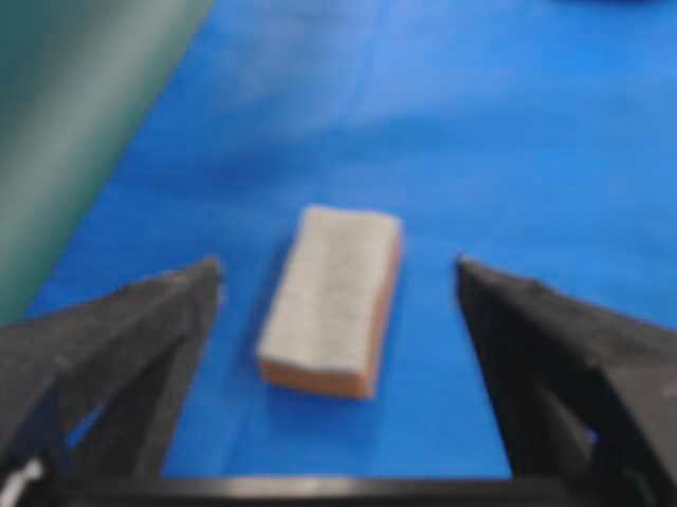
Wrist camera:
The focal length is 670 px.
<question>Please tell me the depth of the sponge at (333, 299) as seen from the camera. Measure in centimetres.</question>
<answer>33.5</answer>
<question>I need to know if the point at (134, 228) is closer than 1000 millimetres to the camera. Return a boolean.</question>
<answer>True</answer>
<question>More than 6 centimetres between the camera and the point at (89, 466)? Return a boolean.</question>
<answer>True</answer>
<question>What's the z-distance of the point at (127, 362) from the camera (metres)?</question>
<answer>0.114</answer>
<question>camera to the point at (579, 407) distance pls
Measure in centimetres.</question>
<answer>9.7</answer>
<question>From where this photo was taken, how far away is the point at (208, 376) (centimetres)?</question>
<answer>36.2</answer>
